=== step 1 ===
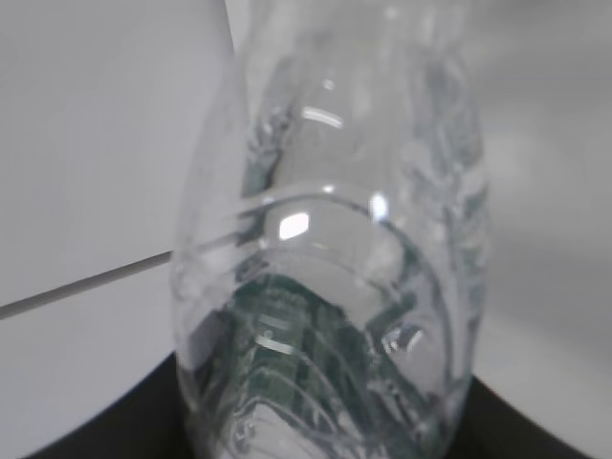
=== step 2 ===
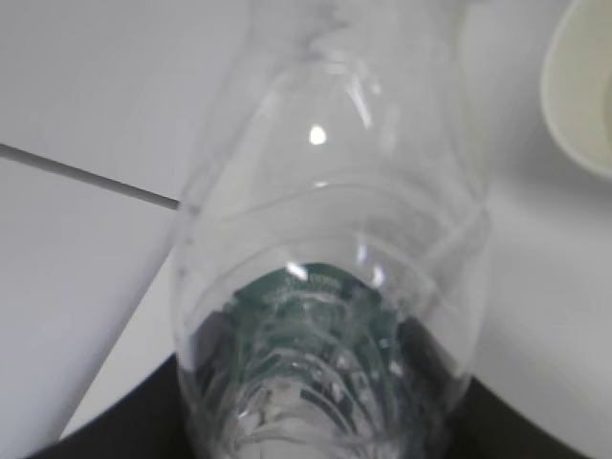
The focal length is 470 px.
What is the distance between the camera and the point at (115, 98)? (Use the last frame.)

About 32.1 centimeters.

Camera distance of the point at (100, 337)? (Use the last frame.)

About 40.5 centimeters.

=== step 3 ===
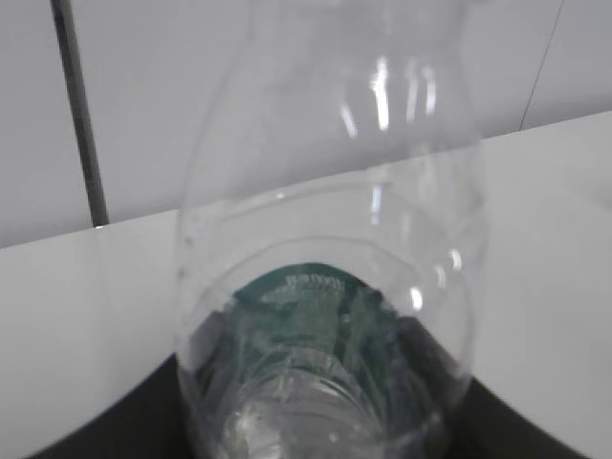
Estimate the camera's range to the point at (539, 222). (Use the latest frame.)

About 31.3 centimeters.

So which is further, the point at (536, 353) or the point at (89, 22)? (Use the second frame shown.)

The point at (89, 22).

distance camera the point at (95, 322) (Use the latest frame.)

About 21.1 centimeters.

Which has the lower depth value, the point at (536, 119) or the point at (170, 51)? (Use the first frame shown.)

The point at (536, 119).

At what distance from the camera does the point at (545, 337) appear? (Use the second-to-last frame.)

About 21.1 centimeters.

